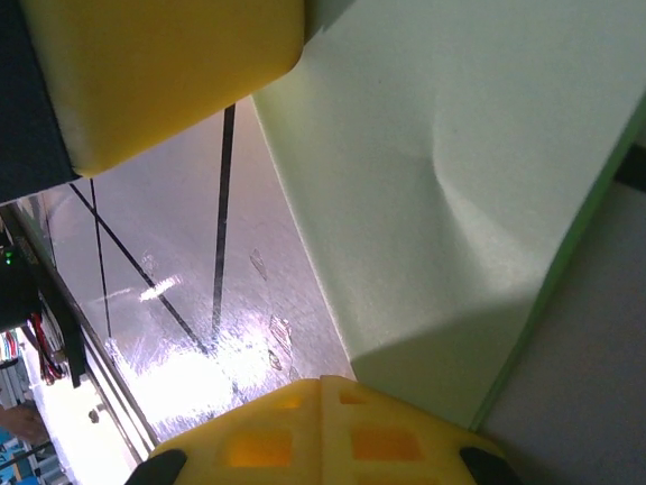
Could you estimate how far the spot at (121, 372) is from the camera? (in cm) 24.0 centimeters
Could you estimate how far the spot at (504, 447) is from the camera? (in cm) 6.8 centimeters
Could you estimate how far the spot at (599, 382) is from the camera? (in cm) 5.5 centimeters
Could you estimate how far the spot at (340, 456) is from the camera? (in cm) 6.2 centimeters
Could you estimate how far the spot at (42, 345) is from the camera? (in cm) 33.3 centimeters
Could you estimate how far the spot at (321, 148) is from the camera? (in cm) 7.8 centimeters
